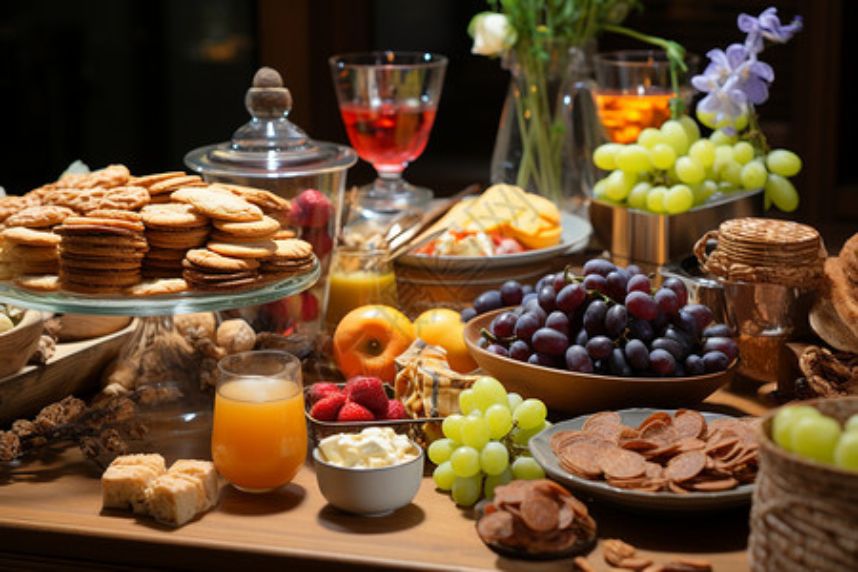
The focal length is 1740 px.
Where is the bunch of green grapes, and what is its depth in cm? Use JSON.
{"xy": [693, 168], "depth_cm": 170.7}
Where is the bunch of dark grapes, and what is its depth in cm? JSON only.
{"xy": [607, 325], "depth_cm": 144.4}
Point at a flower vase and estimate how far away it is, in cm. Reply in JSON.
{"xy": [550, 126], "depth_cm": 195.1}
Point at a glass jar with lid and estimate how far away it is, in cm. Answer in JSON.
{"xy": [288, 180], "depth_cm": 162.4}
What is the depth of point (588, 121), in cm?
194.8
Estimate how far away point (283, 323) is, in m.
1.65
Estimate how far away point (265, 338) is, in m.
1.60
